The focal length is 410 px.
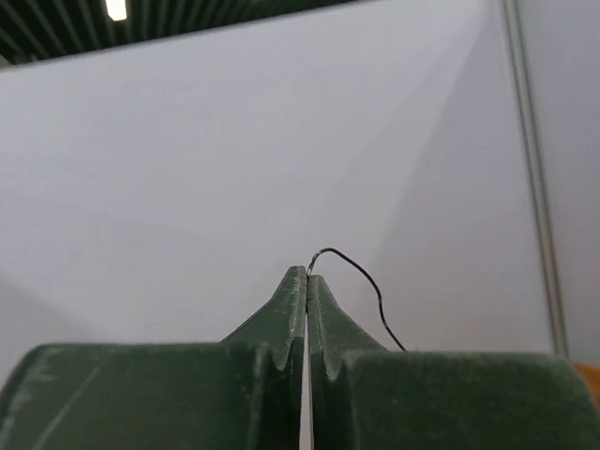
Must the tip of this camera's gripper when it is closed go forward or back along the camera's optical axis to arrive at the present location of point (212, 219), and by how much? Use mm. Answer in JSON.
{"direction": "forward", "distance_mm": 535}

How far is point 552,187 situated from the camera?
92.1cm

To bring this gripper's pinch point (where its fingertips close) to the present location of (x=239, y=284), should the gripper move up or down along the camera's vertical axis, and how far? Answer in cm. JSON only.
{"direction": "down", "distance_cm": 8.5}

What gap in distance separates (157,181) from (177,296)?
0.192 meters

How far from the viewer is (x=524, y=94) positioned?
888 millimetres

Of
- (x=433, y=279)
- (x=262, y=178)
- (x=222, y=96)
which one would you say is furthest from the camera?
(x=433, y=279)

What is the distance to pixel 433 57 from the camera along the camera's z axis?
0.802 metres

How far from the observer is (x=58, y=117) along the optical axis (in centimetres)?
58.4

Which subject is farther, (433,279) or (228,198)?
(433,279)

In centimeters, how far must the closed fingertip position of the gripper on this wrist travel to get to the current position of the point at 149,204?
55.4

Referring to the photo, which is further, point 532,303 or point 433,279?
point 532,303

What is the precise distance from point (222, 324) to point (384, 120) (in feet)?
1.595

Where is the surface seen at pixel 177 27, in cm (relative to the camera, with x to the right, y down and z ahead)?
(-103.5, -166.9, 344.1)

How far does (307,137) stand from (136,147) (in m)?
0.287

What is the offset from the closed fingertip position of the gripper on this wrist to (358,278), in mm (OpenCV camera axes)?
(114, 87, 652)

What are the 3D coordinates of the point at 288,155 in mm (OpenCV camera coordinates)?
(-21, -123, 718)

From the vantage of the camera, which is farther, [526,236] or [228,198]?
[526,236]

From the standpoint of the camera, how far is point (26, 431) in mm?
30

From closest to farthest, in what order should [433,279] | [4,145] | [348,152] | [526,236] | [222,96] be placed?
[4,145]
[222,96]
[348,152]
[433,279]
[526,236]

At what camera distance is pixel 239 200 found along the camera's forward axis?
2.289 ft

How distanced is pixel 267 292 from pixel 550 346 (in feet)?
2.652

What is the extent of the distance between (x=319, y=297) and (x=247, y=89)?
622 millimetres

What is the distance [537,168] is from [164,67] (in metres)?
0.823

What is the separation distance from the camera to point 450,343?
915 mm

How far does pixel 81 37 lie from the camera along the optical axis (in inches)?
122.25

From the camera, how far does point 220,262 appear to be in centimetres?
69.8

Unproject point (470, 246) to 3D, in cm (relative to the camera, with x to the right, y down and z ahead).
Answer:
(38.3, 4.7, 90.0)
